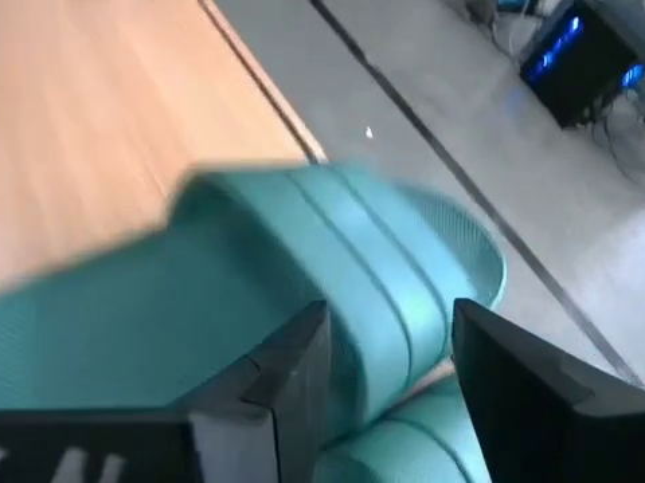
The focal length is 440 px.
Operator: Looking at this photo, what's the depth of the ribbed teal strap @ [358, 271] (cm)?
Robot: 12.8 cm
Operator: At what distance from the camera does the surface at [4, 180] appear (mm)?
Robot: 180 mm
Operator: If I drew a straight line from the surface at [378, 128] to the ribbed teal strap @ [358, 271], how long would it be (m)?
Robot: 1.763 m
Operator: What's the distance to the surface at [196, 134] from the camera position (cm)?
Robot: 22.1 cm
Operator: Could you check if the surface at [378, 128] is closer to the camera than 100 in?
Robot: yes
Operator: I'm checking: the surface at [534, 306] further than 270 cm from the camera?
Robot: no
